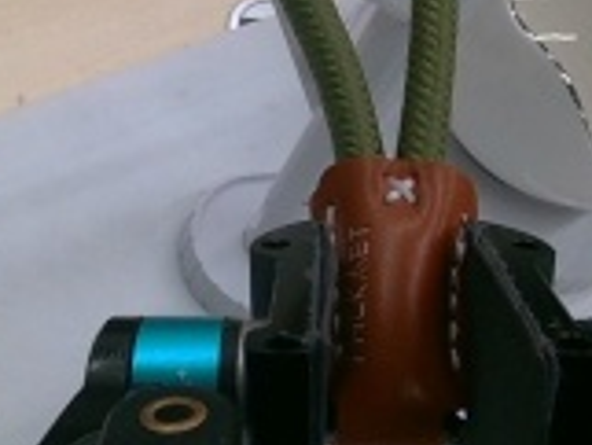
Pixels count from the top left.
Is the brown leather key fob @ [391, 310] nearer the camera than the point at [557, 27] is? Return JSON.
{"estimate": true}
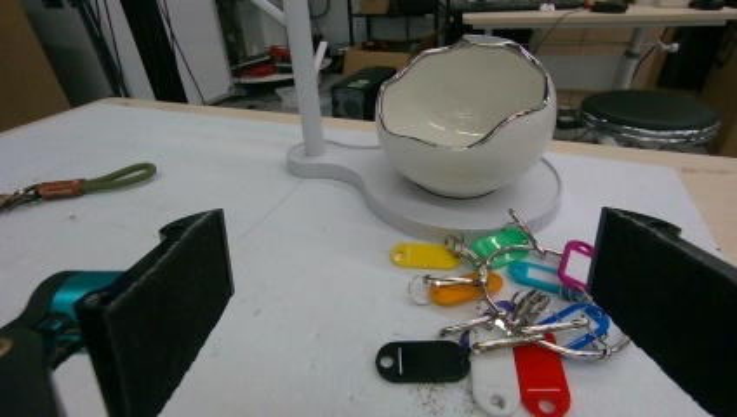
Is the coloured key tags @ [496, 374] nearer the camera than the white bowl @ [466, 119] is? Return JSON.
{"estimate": true}
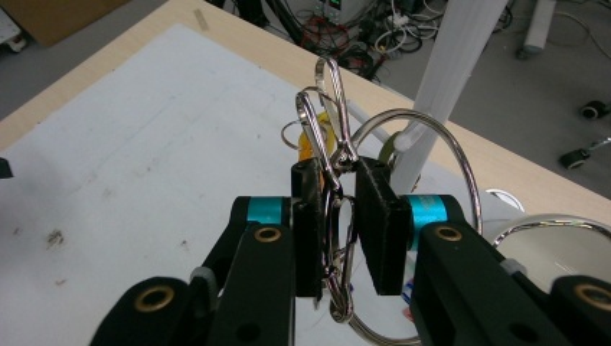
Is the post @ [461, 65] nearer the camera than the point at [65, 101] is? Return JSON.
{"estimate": true}
